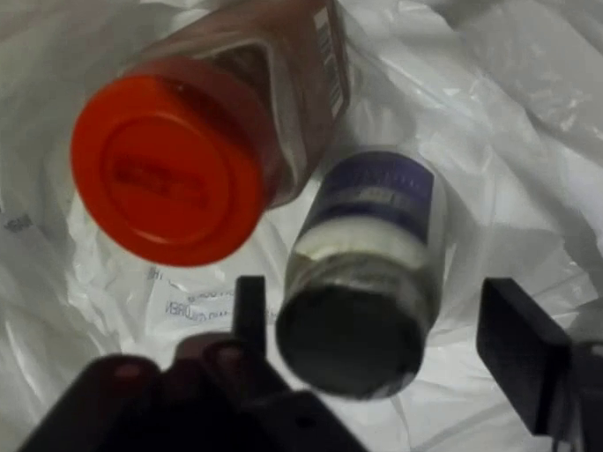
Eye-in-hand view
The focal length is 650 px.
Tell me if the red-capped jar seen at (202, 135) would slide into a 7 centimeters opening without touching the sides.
Yep.
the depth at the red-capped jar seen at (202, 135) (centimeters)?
Around 12.8 centimeters.
